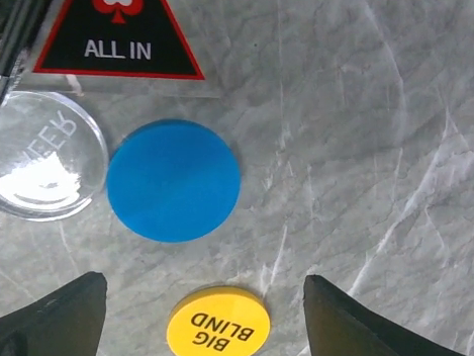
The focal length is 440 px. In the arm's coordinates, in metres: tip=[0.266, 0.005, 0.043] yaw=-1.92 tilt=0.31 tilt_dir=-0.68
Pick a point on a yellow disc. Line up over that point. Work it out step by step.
Yellow disc: at (218, 329)
Going straight down, the gripper lands at: (196, 227)
Offset right in the picture ~ 0.009 m
Offset up in the picture ~ -0.060 m
Picture right, in the arm's axes = (cos(yaw), sin(yaw)) = (cos(-1.92), sin(-1.92)) = (-0.342, -0.940)
Picture up, in the arm's axes = (-sin(yaw), cos(yaw)) = (0.940, -0.342)
Move = offset right * picture right + offset up * picture up = 0.009 * (-0.342, -0.940) + (-0.060) * (0.940, -0.342) = (-0.059, 0.012) m
New position = tip + move = (0.266, 0.005) + (-0.059, 0.012) = (0.207, 0.017) m
Distance to move = sqrt((-0.059)**2 + 0.012**2) = 0.060 m
Lined up already (within 0.02 m)? 0.060 >= 0.02, so no
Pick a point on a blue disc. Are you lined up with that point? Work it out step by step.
Blue disc: at (174, 176)
Going straight down, the gripper lands at: (196, 227)
Offset right in the picture ~ -0.007 m
Offset up in the picture ~ 0.023 m
Picture right, in the arm's axes = (cos(yaw), sin(yaw)) = (cos(-1.92), sin(-1.92)) = (-0.342, -0.940)
Picture up, in the arm's axes = (-sin(yaw), cos(yaw)) = (0.940, -0.342)
Move = offset right * picture right + offset up * picture up = -0.007 * (-0.342, -0.940) + 0.023 * (0.940, -0.342) = (0.024, -0.001) m
New position = tip + move = (0.266, 0.005) + (0.024, -0.001) = (0.290, 0.004) m
Distance to move = sqrt(0.024**2 + (-0.001)**2) = 0.024 m
Lined up (within 0.02 m)? 0.024 >= 0.02, so no
